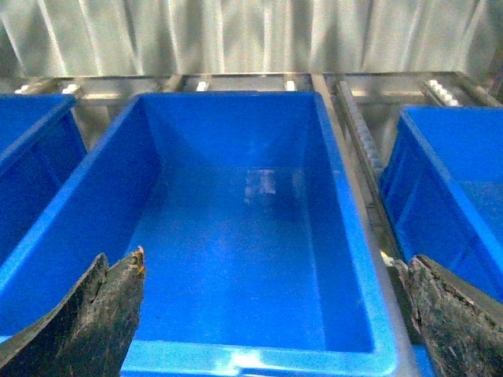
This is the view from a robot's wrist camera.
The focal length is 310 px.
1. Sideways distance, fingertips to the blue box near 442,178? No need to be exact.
0.25 m to the right, roughly.
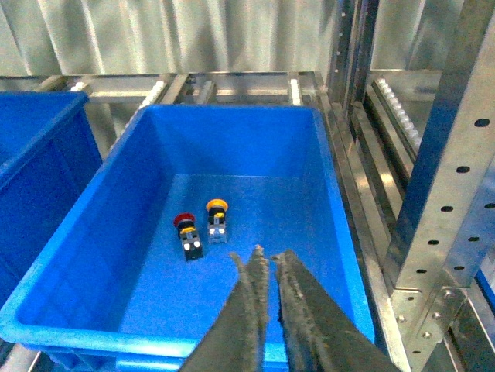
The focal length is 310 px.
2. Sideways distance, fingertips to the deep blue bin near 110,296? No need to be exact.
0.21 m to the left, roughly.
